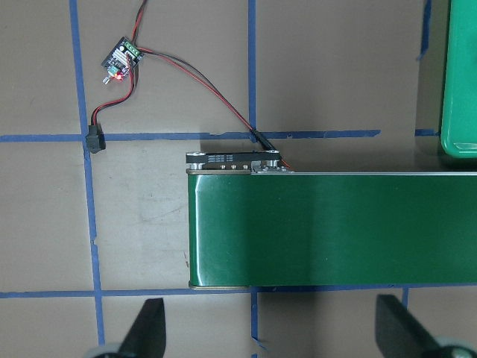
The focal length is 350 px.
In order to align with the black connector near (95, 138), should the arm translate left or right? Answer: left
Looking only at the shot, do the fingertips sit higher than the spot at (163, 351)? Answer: yes
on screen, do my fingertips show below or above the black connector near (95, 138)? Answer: below
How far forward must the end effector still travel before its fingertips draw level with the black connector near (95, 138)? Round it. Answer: 0.32 meters
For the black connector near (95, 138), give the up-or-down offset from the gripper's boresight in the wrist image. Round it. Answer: 0.08 meters up
